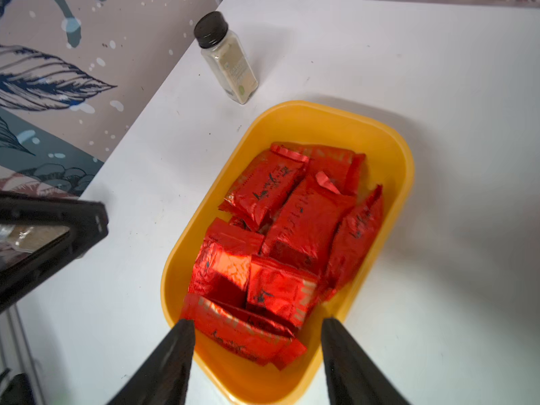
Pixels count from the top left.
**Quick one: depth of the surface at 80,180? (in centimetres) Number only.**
45.3

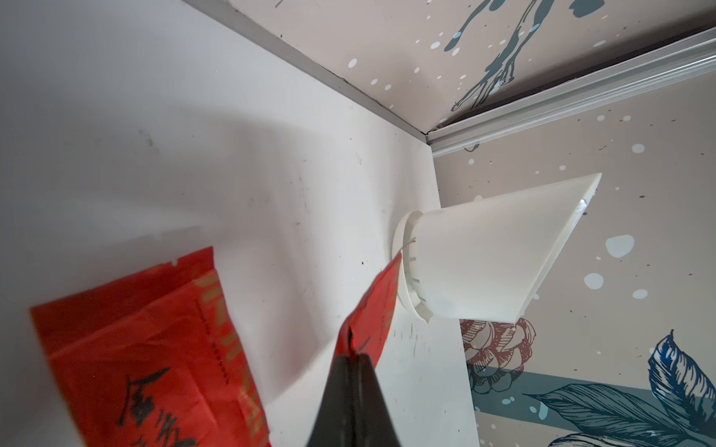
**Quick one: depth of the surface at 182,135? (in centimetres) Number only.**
12.0

